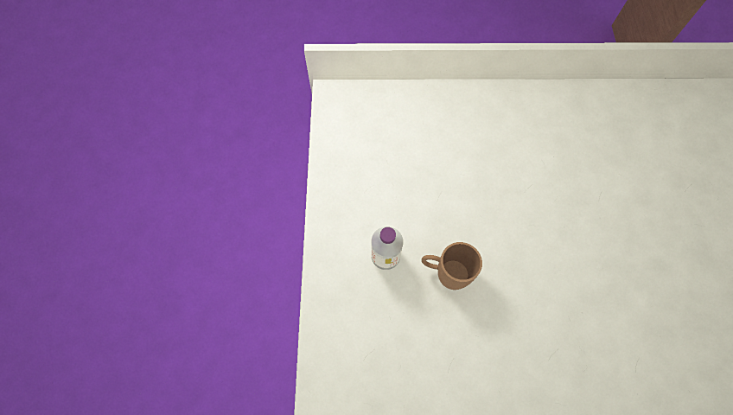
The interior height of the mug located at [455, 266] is 9 cm.
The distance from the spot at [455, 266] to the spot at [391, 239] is 19 cm.
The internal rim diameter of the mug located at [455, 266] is 7 cm.
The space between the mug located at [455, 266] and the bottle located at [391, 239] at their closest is 4 cm.
